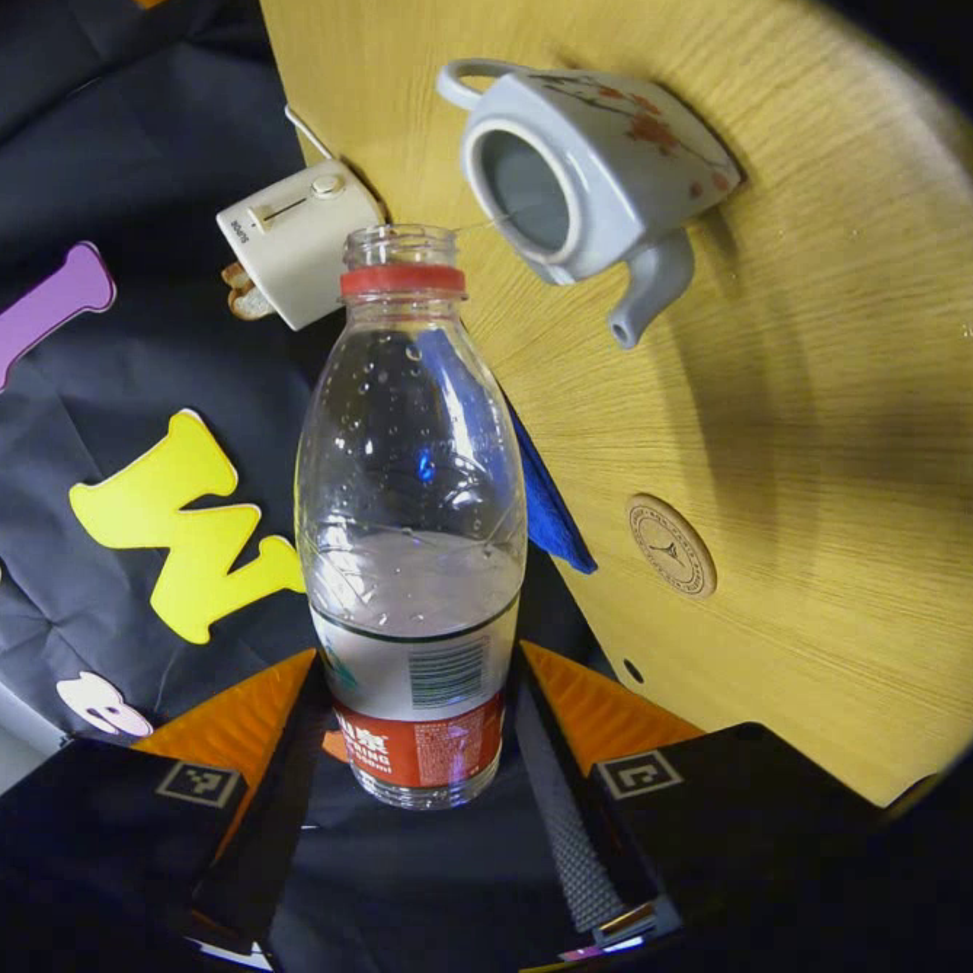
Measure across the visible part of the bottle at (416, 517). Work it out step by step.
Real span: about 5.5 cm
Edges: (295, 517), (528, 517)
Apparent span = 528 - 295 = 233 px
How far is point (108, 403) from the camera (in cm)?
53.3
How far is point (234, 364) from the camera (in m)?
0.54
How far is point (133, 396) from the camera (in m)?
0.54
